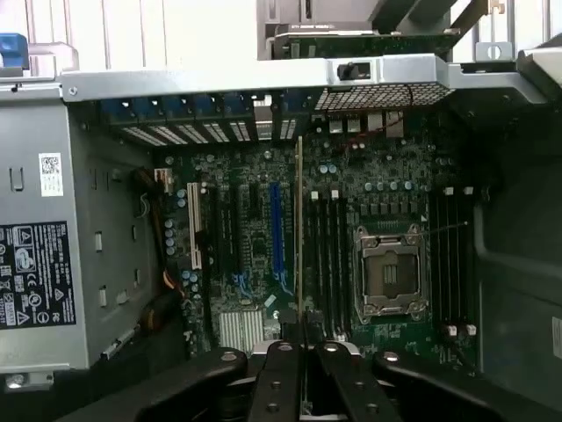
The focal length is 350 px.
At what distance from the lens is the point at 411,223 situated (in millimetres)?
363

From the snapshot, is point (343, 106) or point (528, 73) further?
point (343, 106)

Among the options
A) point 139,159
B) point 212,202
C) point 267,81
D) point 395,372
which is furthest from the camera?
point 212,202

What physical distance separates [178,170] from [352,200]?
0.599ft

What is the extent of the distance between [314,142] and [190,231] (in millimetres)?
158

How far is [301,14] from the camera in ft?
1.149

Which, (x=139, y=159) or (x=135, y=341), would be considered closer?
(x=135, y=341)

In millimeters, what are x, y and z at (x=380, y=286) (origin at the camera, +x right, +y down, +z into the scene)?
(105, 74, 362)

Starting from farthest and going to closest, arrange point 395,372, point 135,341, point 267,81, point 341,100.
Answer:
1. point 341,100
2. point 135,341
3. point 267,81
4. point 395,372

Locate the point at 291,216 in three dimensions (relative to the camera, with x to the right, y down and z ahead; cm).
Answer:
(1.1, 0.1, 36.0)

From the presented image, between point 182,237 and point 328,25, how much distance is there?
24.4 cm

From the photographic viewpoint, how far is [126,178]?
289mm

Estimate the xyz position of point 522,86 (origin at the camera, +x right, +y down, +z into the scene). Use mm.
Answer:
(160, -85, 225)

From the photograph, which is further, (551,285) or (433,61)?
(551,285)

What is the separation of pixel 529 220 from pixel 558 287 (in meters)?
0.058

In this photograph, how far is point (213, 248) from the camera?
0.355 m

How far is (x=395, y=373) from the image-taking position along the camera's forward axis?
9.4 centimetres

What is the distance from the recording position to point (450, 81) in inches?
8.81

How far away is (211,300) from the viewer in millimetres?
362

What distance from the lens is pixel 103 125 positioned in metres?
0.248

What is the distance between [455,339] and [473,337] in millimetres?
28

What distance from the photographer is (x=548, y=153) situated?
260 mm

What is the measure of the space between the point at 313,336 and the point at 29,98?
0.213m
